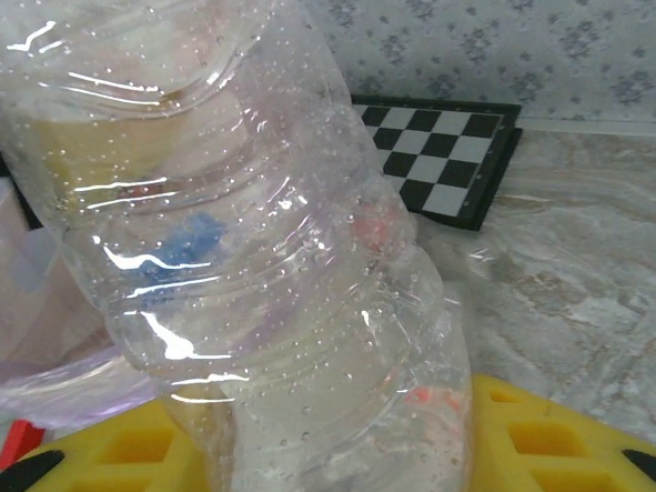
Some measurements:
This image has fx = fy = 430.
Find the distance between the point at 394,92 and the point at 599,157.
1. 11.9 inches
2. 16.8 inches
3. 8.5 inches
1. 11.9 inches
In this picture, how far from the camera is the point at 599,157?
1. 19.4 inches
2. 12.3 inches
1. 19.4 inches
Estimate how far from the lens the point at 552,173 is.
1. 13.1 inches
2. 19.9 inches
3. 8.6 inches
2. 19.9 inches
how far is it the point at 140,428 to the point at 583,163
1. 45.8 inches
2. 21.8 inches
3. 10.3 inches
2. 21.8 inches
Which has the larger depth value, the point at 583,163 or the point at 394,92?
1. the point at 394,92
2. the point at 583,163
1. the point at 394,92
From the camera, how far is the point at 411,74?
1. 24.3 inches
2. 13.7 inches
1. 24.3 inches
